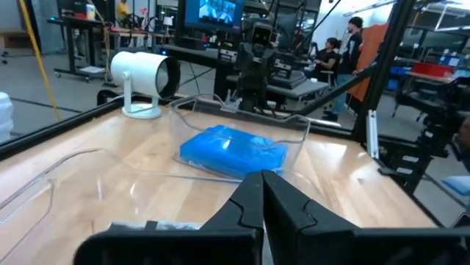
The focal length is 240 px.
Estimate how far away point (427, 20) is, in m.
3.496
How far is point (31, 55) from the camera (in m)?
4.214
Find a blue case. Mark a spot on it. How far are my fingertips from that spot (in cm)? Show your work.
Where the fingertips would meet: at (258, 176), depth: about 11.0 cm
Blue case: at (222, 152), depth: about 45.4 cm
Ahead = object depth - fingertip depth = 45.4 - 11.0 = 34.4 cm
Right of the fingertips: about -3.7 cm
Down from the fingertips: about 1.3 cm
Total distance = sqrt(ahead^2 + right^2 + down^2) = sqrt(34.4^2 + (-3.7)^2 + 1.3^2) = 34.6 cm
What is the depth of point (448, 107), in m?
0.708
